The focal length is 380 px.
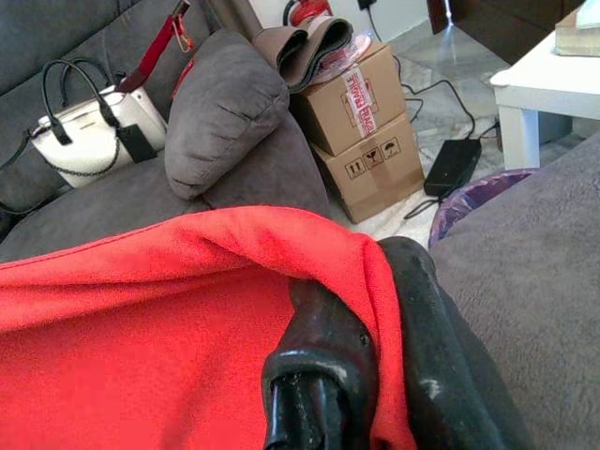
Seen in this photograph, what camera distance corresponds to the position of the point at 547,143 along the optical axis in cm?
97.9

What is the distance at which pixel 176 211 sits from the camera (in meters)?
0.75

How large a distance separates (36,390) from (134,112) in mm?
889

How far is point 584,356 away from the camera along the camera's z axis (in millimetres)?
182

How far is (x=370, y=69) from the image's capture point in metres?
0.88

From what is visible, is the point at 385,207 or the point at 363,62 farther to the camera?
the point at 385,207

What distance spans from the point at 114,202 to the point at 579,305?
856 mm

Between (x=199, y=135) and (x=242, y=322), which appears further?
(x=199, y=135)

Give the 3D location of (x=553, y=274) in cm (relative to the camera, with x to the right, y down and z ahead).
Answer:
(13.9, 2.9, 20.7)

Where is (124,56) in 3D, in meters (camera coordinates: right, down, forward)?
(-0.472, -0.440, 1.016)

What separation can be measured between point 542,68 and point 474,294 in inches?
25.81

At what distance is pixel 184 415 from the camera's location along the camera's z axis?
135 mm

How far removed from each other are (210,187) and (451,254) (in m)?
0.54

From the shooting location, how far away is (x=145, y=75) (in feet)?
3.00

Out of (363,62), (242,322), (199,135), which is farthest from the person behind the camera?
(363,62)

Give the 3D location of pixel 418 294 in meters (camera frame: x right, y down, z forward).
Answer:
(0.020, 0.012, 0.063)

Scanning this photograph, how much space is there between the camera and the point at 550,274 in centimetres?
20.7

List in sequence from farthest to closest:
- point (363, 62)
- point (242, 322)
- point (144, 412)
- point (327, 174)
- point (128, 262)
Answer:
point (327, 174), point (363, 62), point (144, 412), point (242, 322), point (128, 262)

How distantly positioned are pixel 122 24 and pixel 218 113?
624 mm

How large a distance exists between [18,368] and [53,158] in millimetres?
967

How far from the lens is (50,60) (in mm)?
1050

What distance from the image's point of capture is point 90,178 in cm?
98.4
